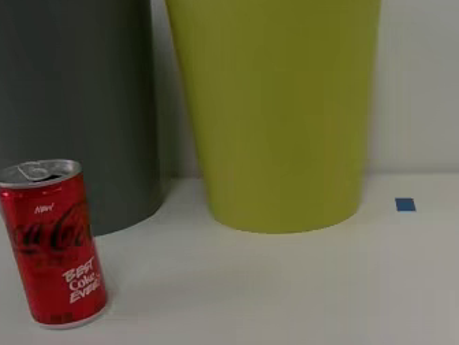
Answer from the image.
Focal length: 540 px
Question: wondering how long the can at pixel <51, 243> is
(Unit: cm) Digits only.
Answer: 11.1

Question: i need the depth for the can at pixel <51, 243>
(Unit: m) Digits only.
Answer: 0.334

